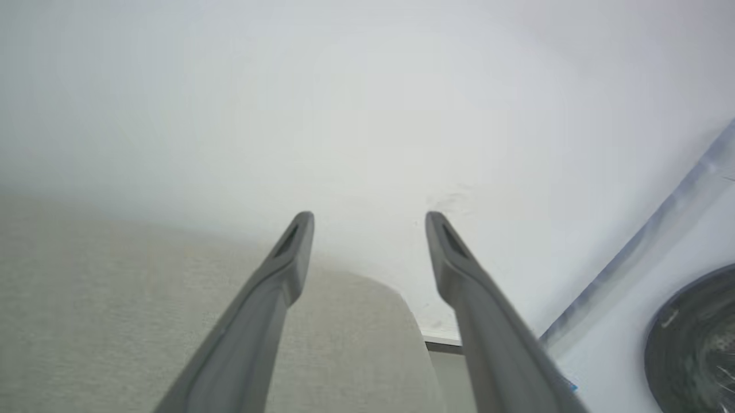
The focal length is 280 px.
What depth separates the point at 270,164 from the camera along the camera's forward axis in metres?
0.525

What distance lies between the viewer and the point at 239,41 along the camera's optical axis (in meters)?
0.422

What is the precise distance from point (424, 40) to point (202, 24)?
336 millimetres

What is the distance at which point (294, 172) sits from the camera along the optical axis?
53.7cm

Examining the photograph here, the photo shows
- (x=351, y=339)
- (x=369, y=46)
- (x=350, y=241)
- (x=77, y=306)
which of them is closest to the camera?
(x=77, y=306)

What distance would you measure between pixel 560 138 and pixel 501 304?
0.648m

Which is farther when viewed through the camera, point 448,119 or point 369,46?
point 448,119

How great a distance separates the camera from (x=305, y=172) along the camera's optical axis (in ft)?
1.772

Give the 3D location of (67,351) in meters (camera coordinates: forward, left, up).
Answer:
(0.217, 0.245, -0.123)

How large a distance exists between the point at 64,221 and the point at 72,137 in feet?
0.784

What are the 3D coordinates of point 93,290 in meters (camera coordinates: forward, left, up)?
(0.267, 0.267, -0.086)

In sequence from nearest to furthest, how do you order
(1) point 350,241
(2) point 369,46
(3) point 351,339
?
(3) point 351,339 < (2) point 369,46 < (1) point 350,241

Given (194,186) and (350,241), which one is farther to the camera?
(350,241)

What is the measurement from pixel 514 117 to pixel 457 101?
0.127 metres

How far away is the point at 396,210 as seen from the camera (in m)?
0.607

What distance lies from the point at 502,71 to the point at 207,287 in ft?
1.841

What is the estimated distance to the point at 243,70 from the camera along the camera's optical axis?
44.2 cm

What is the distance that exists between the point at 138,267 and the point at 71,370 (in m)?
0.120

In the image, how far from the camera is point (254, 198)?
554 millimetres

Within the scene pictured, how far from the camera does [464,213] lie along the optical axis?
2.091 feet

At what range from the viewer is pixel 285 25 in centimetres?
41.9

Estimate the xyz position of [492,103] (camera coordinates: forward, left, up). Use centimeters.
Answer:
(51.6, -23.3, 18.4)

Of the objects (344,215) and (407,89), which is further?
(344,215)
